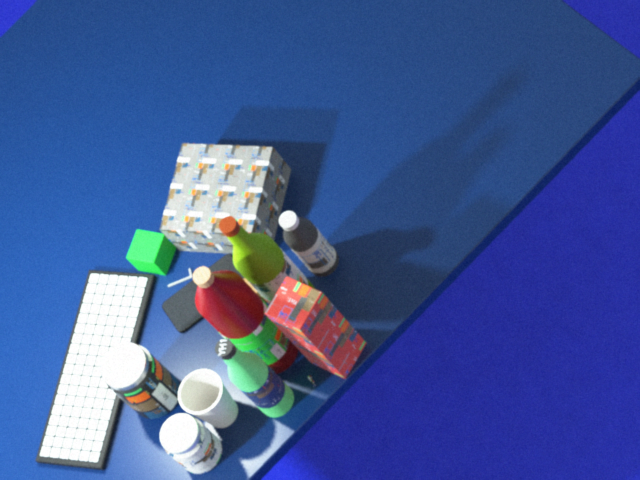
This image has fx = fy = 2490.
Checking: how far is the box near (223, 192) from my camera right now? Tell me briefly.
The z-distance from the camera to the box near (223, 192) is 4.25 m.
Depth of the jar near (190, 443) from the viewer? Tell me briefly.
The range from the camera to the jar near (190, 443) is 4.05 m.
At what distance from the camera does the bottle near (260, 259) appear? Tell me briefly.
Seen from the camera, the bottle near (260, 259) lies at a depth of 4.02 m.
